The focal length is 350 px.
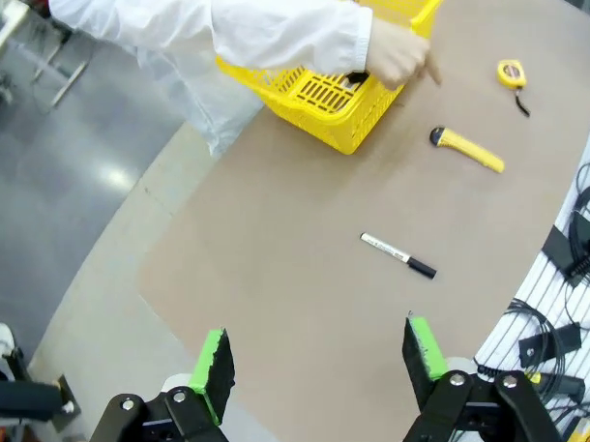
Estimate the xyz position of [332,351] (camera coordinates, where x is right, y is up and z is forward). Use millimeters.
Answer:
(61, -212, 542)

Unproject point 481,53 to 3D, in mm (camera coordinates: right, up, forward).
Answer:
(390, 352, 604)

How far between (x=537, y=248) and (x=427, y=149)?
26.1cm

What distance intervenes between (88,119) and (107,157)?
1.736ft

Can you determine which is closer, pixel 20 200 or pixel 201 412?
pixel 201 412

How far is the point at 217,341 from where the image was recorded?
0.126 meters

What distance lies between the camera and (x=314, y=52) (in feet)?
1.315

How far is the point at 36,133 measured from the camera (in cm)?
251.0

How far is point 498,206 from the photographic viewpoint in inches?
20.66

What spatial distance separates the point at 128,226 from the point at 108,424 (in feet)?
6.467

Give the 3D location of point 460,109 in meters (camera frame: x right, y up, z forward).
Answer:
(0.311, 0.210, 0.586)

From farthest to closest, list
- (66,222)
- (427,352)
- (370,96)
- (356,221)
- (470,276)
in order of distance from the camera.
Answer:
(66,222) > (356,221) > (470,276) > (370,96) > (427,352)

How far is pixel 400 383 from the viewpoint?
0.498 metres

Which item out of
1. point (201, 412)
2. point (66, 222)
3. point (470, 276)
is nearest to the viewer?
point (201, 412)

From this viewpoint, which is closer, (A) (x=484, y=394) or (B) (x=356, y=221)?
(A) (x=484, y=394)

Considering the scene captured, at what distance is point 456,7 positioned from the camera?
65.1 centimetres

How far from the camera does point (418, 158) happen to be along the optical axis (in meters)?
0.585

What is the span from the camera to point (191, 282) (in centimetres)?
64.2

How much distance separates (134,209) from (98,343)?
2.661 ft

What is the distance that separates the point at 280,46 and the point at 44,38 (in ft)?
15.161

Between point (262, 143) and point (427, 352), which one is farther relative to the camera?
point (262, 143)

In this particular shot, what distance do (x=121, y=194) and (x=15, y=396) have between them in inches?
53.78

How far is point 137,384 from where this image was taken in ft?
5.120
